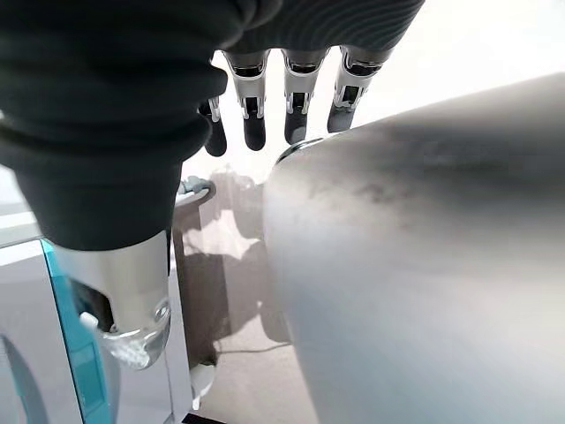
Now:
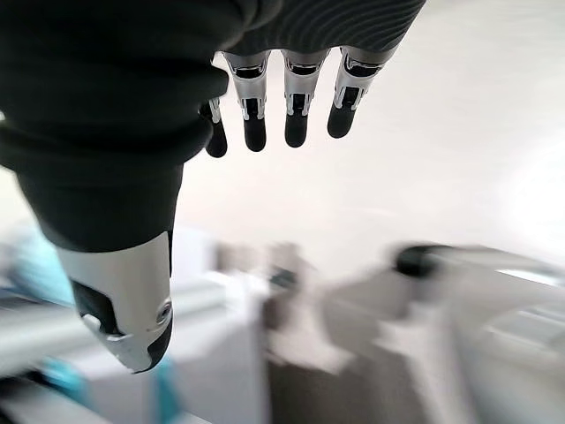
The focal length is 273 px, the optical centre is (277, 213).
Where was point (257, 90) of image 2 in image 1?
on the gripper
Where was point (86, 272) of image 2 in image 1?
on the gripper
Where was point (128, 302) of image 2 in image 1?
on the gripper
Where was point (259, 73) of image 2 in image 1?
on the gripper
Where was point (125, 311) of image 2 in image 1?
on the gripper
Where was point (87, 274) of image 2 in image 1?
on the gripper
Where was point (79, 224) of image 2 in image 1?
on the gripper
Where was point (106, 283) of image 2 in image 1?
on the gripper
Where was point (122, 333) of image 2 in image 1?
on the gripper
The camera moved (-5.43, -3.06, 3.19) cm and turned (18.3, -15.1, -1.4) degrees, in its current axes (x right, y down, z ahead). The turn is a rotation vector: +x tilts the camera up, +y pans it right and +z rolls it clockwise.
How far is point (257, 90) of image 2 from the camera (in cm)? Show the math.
In image 1: it moves with the camera, so can't triangulate
Depth by eye: about 12.3 cm
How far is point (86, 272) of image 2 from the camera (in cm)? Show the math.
In image 1: it moves with the camera, so can't triangulate
Depth by eye: about 5.8 cm
